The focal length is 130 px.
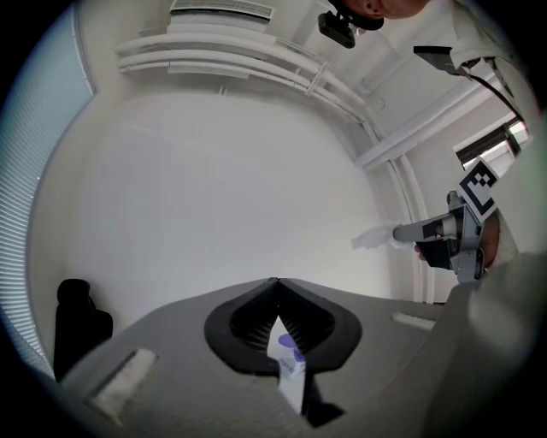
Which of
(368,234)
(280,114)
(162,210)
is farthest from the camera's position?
(280,114)

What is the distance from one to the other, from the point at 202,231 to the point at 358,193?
141.8 cm

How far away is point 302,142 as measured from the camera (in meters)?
1.075

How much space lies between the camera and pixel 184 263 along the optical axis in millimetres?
510

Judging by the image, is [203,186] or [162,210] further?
[203,186]

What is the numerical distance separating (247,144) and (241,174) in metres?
0.268

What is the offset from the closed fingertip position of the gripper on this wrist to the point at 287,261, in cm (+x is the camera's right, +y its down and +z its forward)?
(6.7, 19.7, 60.2)

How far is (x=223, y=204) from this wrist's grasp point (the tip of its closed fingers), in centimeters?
63.4

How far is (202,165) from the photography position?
676 millimetres

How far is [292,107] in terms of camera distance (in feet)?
4.002

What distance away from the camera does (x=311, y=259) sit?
77.4 centimetres

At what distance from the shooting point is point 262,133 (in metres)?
0.921

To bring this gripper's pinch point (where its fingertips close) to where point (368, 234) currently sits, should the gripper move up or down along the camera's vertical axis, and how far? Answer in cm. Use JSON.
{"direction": "up", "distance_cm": 2.3}

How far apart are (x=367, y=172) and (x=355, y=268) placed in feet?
4.303

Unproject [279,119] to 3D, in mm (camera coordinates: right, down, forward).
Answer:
(52, -942, 1059)

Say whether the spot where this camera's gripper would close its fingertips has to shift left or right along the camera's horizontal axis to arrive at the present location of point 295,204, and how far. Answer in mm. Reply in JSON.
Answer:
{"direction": "right", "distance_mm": 130}

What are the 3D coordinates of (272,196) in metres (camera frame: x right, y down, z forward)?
(-0.014, -0.133, 0.793)

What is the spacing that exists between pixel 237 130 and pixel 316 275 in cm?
115.9

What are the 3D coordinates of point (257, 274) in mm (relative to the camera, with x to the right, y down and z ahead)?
(-86, 292, 631)

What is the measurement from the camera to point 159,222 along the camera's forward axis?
0.507 m

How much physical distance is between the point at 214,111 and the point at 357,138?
191.1 cm

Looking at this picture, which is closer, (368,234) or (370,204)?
(368,234)

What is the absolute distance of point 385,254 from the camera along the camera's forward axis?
1147 mm

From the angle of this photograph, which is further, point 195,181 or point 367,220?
point 367,220

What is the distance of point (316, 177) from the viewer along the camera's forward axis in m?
1.003

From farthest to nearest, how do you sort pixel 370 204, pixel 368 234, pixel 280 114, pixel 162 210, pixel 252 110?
pixel 370 204
pixel 280 114
pixel 252 110
pixel 162 210
pixel 368 234

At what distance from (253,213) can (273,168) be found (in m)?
0.360
